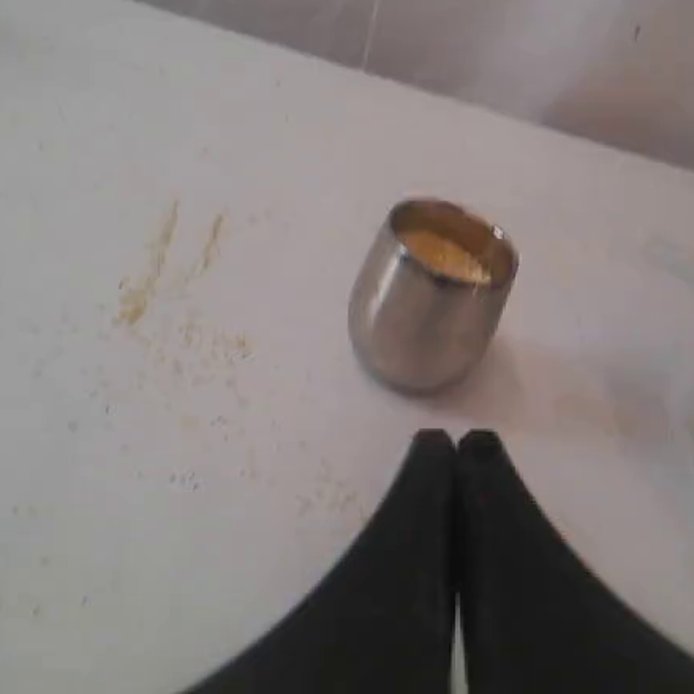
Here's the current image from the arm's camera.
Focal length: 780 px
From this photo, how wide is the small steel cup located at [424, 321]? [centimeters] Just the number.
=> 6.8
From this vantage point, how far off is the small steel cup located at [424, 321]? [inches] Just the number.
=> 13.7
